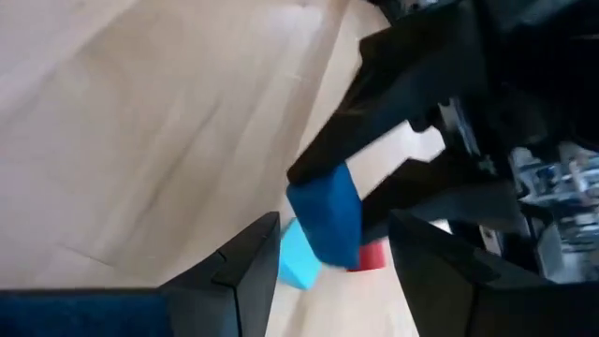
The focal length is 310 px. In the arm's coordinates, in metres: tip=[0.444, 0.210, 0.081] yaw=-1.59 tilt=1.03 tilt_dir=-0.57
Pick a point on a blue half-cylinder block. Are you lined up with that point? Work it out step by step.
Blue half-cylinder block: at (325, 201)
Where the gripper would land if lowered straight down: (322, 223)
Gap right in the picture ≈ -0.001 m
Gap up in the picture ≈ 0.008 m
Picture right, in the arm's axes = (cos(yaw), sin(yaw)) = (cos(-1.59), sin(-1.59)) = (-0.019, -1.000)
Picture up, in the arm's axes = (-sin(yaw), cos(yaw)) = (1.000, -0.019)
Move = gap right * picture right + gap up * picture up = -0.001 * (-0.019, -1.000) + 0.008 * (1.000, -0.019) = (0.008, 0.001) m
New position = tip + move = (0.444, 0.210) + (0.008, 0.001) = (0.452, 0.211) m
Length of the move = sqrt(0.008^2 + 0.001^2) = 0.008 m
Lined up (within 0.02 m)? 0.008 < 0.02, so yes
